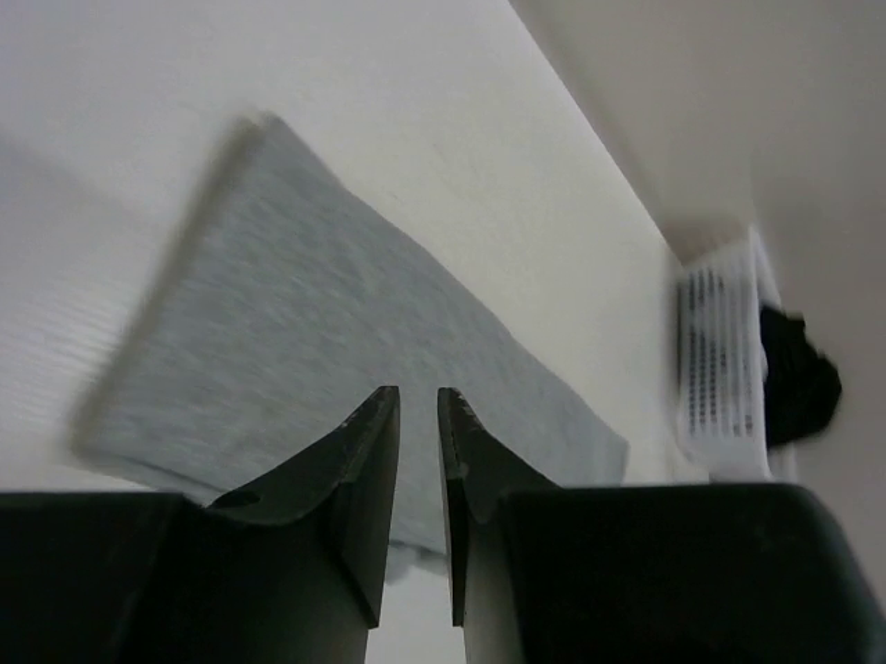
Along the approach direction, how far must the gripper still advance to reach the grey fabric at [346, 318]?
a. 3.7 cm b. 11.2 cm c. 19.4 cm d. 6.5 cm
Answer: b.
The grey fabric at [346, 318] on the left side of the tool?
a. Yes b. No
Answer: a.
